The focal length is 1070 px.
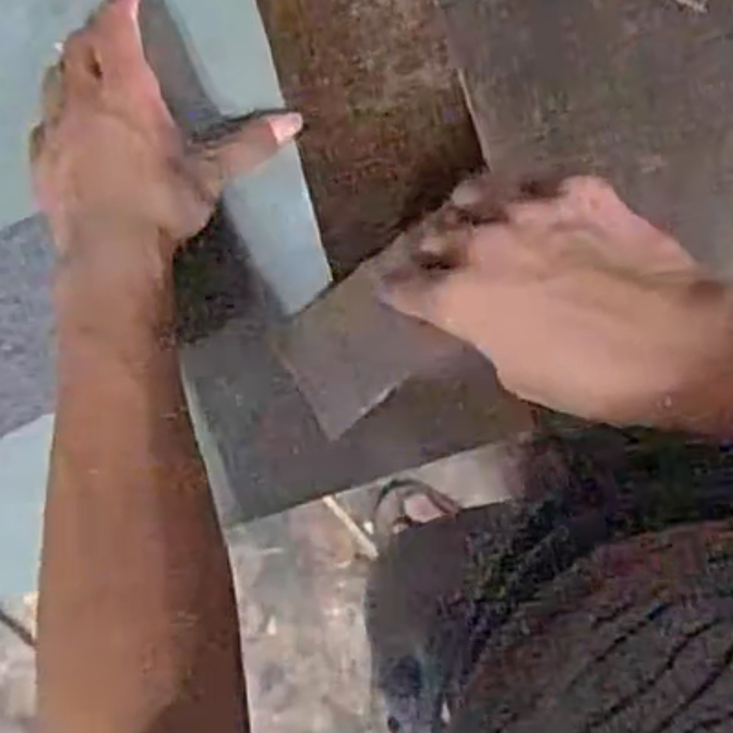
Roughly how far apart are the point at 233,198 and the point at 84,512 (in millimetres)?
201

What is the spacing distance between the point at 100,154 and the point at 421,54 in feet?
0.581

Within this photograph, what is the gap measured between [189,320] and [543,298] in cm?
20.4

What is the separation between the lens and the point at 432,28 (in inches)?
21.34

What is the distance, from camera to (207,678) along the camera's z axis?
379 millimetres

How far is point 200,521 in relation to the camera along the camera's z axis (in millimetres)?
412

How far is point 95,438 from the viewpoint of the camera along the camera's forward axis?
40.7 centimetres

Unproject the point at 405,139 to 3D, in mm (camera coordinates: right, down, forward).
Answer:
(19, -118, 543)

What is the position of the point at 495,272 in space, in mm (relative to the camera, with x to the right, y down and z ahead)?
(47, -36, 395)

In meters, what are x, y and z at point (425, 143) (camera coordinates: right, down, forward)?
(0.030, -0.116, 0.543)

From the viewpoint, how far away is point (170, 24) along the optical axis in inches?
21.37

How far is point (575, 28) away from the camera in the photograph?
146.7cm

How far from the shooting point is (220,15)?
55.6 cm

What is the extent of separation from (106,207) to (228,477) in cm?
14.5

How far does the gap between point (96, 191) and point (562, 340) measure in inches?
8.55

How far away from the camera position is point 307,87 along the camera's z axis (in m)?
0.547

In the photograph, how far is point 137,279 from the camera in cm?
44.0
